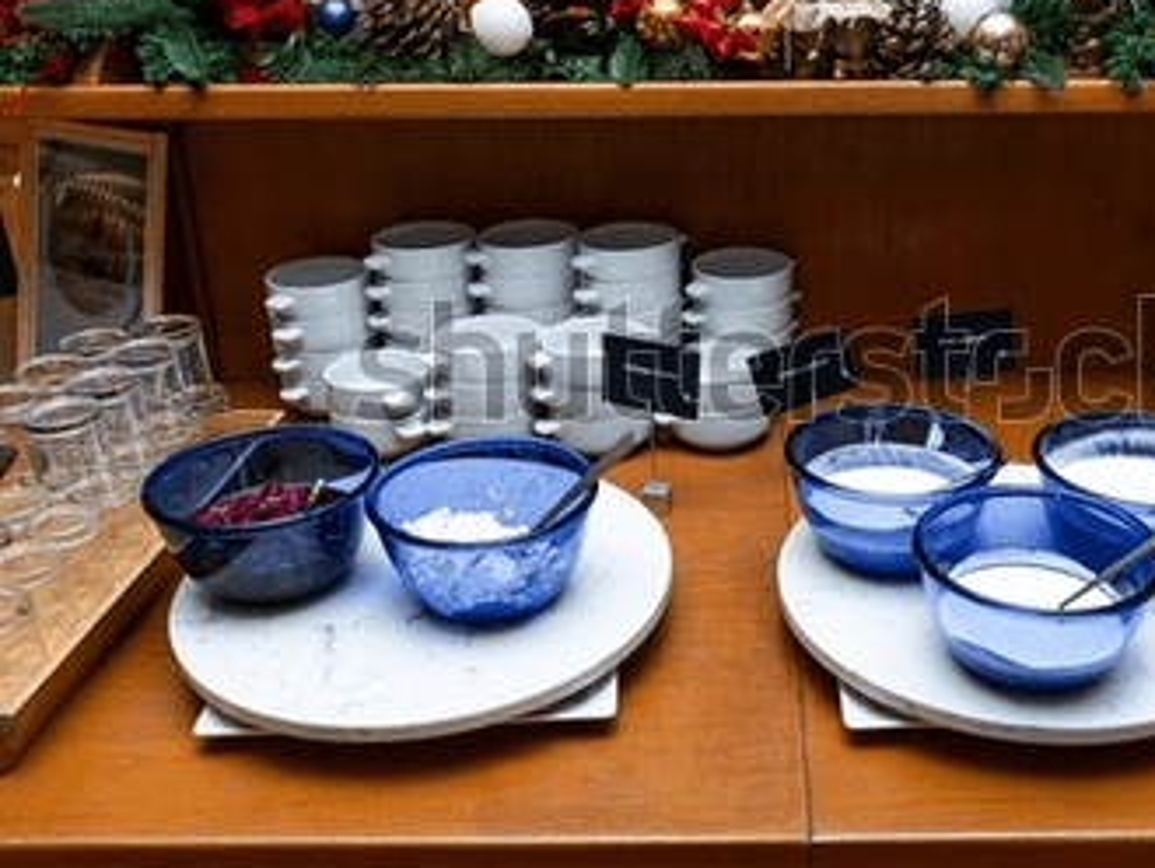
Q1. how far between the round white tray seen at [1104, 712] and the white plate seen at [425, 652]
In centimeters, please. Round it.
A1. 53

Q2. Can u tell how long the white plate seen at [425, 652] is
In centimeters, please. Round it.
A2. 38

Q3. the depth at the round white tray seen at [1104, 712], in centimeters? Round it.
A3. 137

